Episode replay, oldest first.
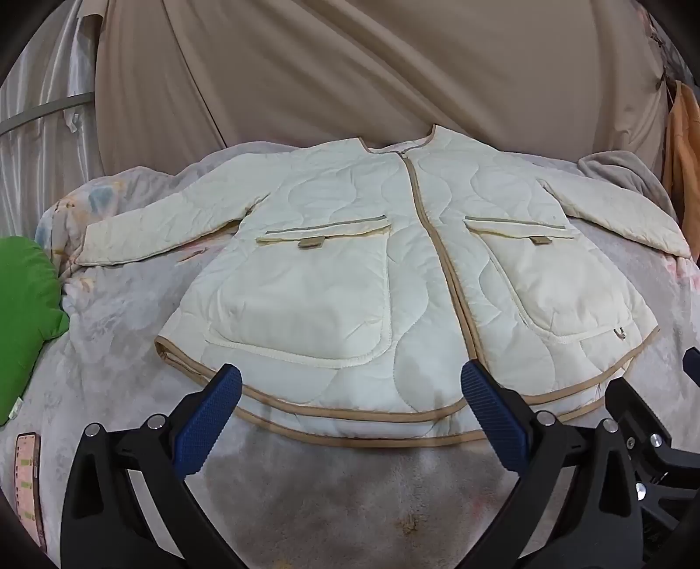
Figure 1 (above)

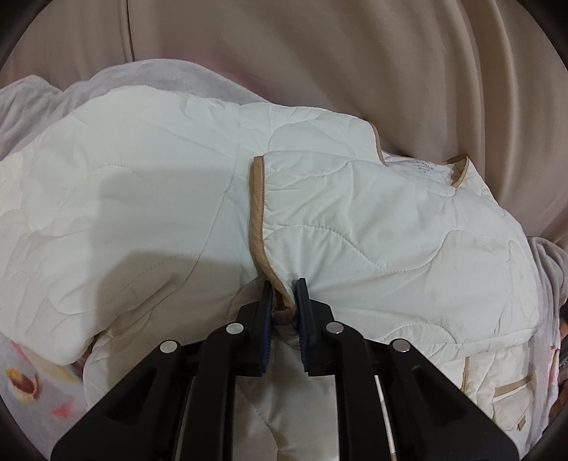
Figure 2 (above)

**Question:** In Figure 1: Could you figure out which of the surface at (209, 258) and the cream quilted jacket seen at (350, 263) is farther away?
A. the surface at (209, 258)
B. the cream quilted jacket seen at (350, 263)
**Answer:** A.

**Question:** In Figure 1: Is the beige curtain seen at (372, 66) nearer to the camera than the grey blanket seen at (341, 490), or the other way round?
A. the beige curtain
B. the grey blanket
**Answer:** B.

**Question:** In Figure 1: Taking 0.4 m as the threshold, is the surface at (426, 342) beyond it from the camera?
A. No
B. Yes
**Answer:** A.

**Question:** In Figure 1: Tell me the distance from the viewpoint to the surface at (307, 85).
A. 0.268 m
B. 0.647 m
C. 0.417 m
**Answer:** C.

